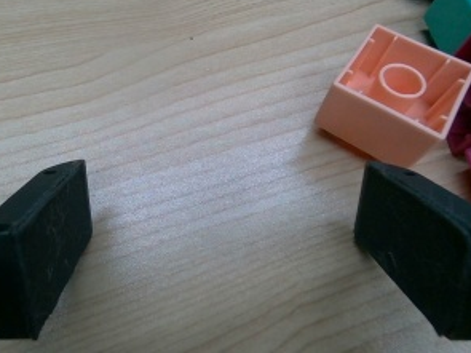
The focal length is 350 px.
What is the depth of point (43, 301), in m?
0.07
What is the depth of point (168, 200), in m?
0.11
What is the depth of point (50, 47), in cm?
13.8
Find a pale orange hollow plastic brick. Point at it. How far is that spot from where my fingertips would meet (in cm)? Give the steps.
Where the fingertips would meet: at (219, 184), depth ≈ 11.4 cm
Pale orange hollow plastic brick: at (393, 99), depth ≈ 9.9 cm
Ahead = object depth − fingertip depth = 9.9 − 11.4 = -1.5 cm
Right of the fingertips ≈ 4.9 cm
Down from the fingertips ≈ -2.5 cm
Straight-line distance = √(ahead² + right² + down²) = √((-1.5)² + 4.9² + (-2.5)²) = 5.7 cm
